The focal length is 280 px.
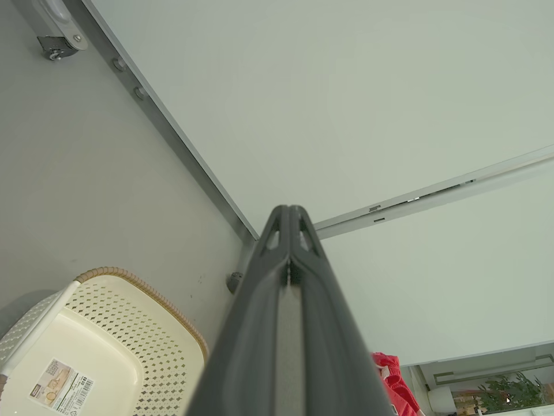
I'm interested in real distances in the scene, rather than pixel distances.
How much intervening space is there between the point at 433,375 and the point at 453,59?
538.7 cm

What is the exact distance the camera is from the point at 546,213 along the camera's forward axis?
2.682 feet

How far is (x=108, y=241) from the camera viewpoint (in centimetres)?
57.7

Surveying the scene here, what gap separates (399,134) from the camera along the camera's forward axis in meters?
0.72

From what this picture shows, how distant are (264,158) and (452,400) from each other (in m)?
5.53

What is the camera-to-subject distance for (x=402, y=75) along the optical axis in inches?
25.03

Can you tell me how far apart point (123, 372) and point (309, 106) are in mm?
688

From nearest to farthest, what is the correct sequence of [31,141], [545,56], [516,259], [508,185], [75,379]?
[75,379], [31,141], [545,56], [508,185], [516,259]

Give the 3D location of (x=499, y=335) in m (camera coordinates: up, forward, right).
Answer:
(-0.558, 1.202, 0.973)

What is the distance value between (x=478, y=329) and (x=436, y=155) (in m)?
0.91

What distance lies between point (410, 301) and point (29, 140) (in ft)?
4.13

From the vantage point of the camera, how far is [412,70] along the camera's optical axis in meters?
0.63

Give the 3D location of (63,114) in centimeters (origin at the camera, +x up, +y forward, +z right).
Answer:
(19.2, 56.9, -43.8)

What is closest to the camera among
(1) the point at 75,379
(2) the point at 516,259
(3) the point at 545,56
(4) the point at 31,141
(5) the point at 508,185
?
(1) the point at 75,379

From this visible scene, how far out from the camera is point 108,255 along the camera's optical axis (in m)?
0.57

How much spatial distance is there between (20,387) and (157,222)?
0.40 m

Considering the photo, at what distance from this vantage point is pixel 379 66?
0.63 metres

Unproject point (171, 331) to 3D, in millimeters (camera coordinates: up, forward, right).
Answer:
(-217, 503, -186)

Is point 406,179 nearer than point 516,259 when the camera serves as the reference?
Yes

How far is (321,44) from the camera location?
24.23 inches

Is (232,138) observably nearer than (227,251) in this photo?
Yes

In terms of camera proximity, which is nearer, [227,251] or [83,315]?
[83,315]

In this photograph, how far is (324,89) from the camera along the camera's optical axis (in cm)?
67.6
